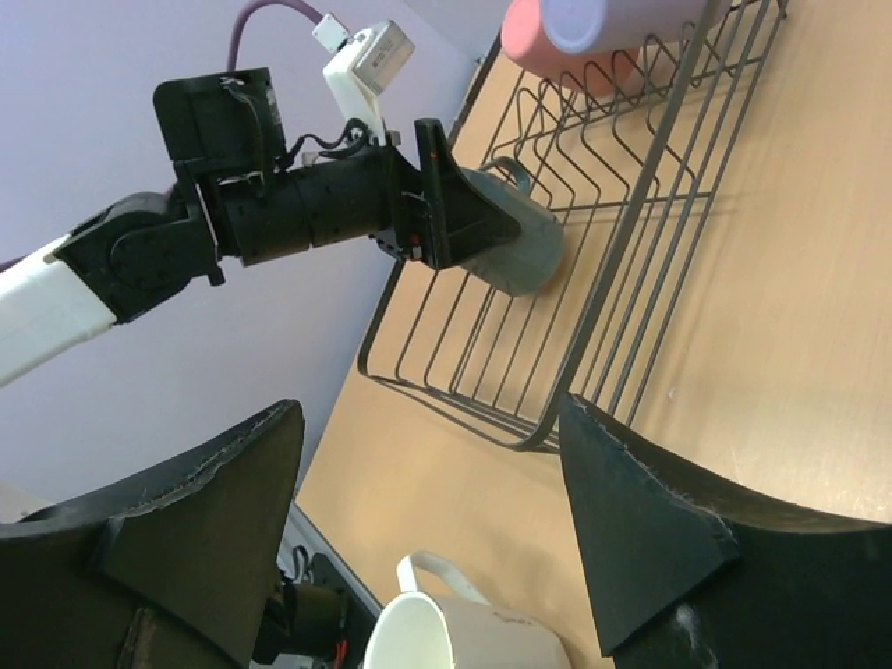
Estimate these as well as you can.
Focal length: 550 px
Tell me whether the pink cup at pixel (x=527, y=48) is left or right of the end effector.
Right.
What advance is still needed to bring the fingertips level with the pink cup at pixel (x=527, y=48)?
38.4 cm.
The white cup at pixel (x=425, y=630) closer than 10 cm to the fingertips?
No.
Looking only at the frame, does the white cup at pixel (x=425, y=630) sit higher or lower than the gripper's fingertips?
Lower.
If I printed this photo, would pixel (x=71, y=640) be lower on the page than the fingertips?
Yes.
